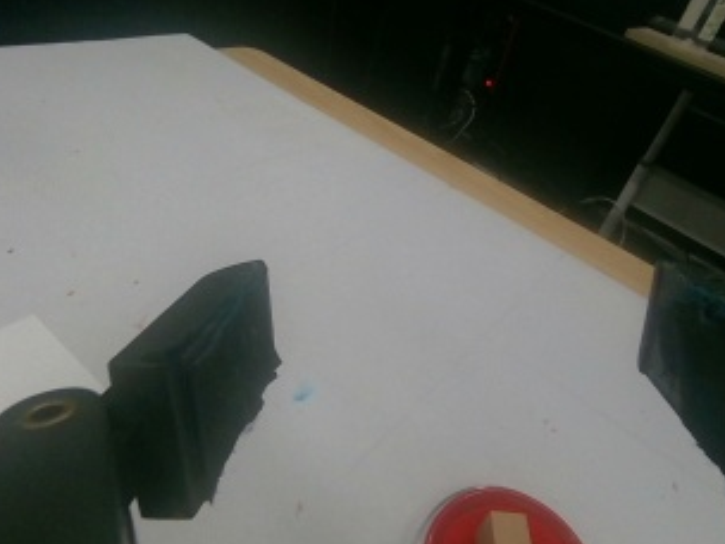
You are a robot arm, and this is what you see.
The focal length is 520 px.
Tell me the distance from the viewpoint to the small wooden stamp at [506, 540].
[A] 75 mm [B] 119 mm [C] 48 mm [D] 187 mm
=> D
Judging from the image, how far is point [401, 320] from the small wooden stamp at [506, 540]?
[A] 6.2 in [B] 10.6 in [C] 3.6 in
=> A
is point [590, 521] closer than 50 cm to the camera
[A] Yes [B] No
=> A
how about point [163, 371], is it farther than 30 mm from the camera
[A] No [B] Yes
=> B
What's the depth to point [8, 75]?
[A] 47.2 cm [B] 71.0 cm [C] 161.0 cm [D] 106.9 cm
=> A
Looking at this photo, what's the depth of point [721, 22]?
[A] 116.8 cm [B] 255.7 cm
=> A
